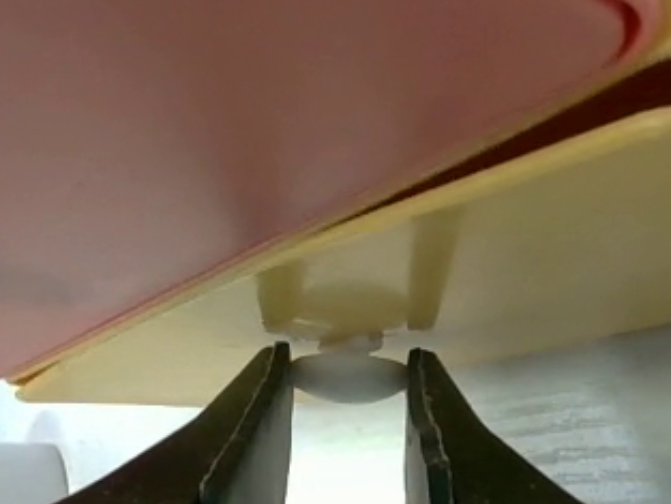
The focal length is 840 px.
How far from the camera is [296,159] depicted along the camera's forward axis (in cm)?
7.5

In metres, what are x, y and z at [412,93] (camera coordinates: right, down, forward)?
(0.006, -0.012, 0.063)

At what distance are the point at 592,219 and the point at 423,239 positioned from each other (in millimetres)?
18

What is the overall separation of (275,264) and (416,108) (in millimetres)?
41

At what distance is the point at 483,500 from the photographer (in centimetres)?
8.1

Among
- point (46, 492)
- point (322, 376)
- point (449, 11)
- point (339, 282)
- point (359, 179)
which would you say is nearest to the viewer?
point (449, 11)

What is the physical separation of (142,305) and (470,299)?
1.90 inches

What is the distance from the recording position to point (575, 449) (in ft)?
0.498

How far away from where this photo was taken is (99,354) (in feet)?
0.504

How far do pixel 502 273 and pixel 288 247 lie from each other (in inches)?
1.06

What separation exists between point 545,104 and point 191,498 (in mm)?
50

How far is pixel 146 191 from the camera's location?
0.082 m

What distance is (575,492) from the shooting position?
0.492 ft

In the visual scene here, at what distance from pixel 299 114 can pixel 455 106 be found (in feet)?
0.040

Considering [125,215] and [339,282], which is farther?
[339,282]

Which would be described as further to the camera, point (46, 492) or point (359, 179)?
point (46, 492)

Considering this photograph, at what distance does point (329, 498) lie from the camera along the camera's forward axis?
21.4 cm

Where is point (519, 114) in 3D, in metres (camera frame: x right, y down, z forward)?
(0.015, -0.011, 0.066)

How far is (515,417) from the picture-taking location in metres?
0.166

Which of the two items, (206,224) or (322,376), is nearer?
(206,224)

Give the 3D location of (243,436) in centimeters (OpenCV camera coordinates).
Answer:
(-1.1, 2.2, 10.1)

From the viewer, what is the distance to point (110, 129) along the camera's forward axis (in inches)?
2.72

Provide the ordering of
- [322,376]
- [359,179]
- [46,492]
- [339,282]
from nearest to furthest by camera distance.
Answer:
[359,179]
[339,282]
[322,376]
[46,492]
